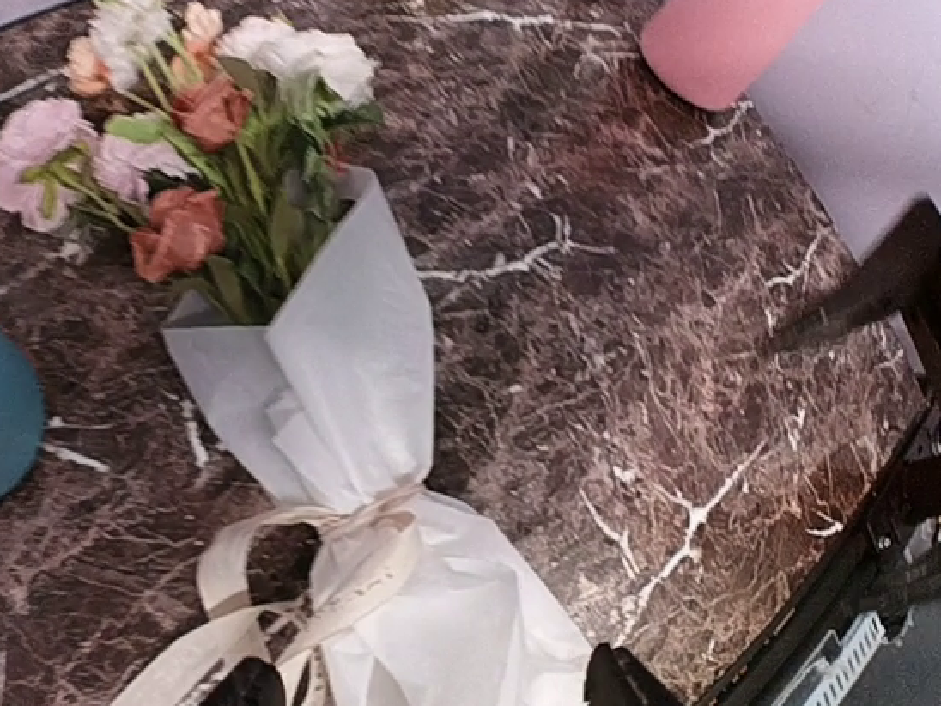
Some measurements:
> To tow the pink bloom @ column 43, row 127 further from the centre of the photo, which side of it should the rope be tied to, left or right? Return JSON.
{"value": "left"}
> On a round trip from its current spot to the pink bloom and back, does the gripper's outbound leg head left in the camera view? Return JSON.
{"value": "yes"}
